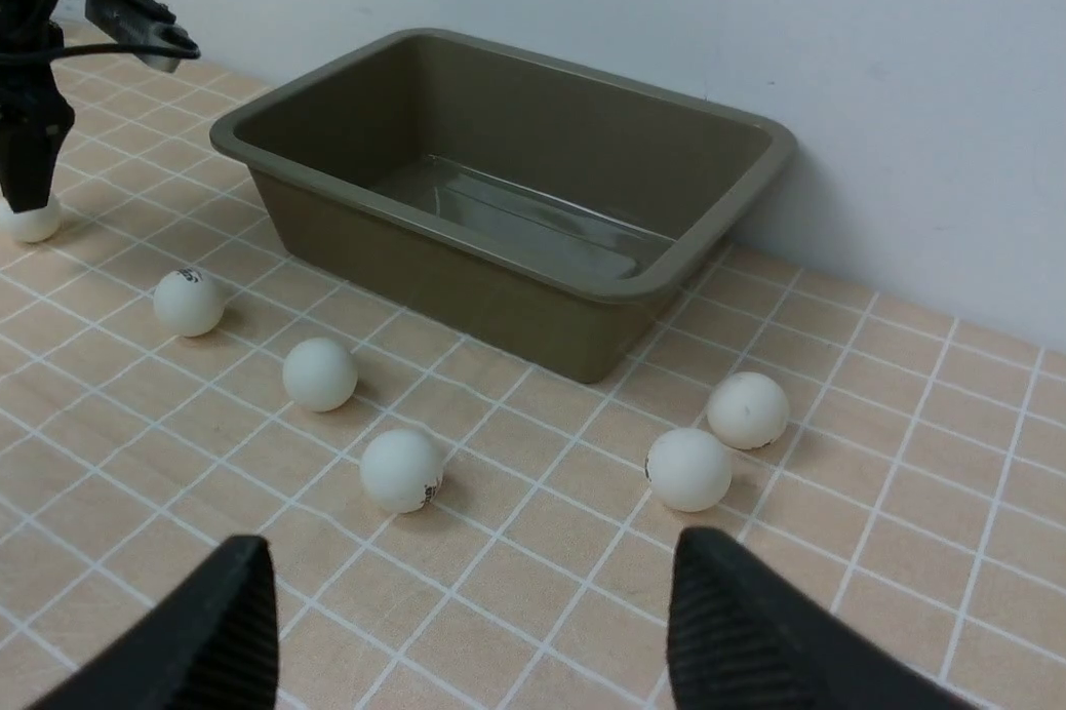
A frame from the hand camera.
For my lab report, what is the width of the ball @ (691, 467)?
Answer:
About 4.0 centimeters.
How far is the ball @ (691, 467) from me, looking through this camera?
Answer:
It's 43.0 centimeters away.
